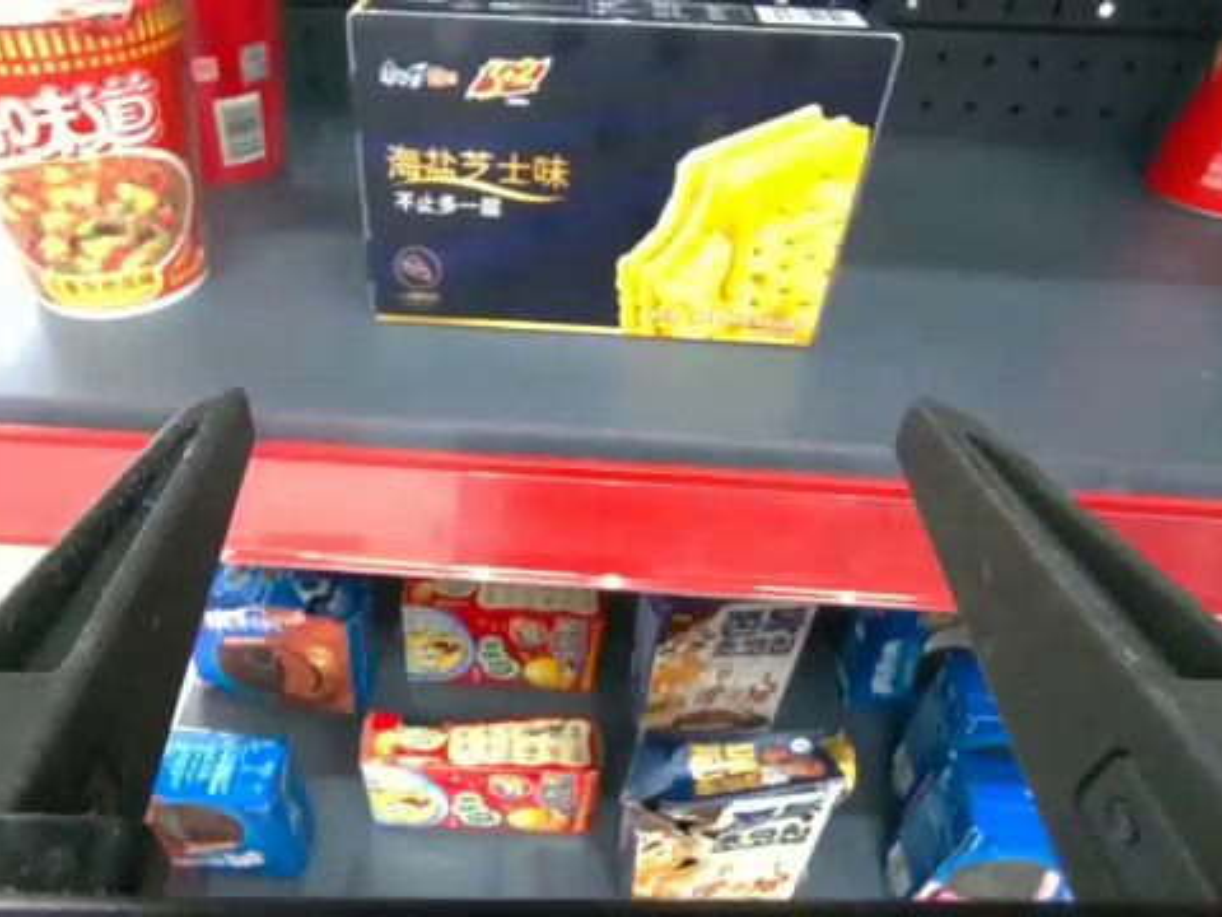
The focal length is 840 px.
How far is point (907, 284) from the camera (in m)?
0.317
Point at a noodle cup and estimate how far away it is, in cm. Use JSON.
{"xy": [59, 75], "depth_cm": 23.7}
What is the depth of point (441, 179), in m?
0.258
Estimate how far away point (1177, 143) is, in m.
0.382
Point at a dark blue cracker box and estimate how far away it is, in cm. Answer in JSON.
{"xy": [230, 811], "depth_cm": 47.9}
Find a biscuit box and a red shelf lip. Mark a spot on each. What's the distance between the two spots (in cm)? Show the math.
Biscuit box: pixel (614, 149), depth ≈ 24.6 cm
Red shelf lip: pixel (731, 533), depth ≈ 23.9 cm
Offset in the image plane ≈ 11.8 cm
Depth offset = 24.6 − 23.9 = 0.7 cm
Total distance = √(offset in the image plane² + depth offset²) = √(11.8² + 0.7²) = 11.8 cm
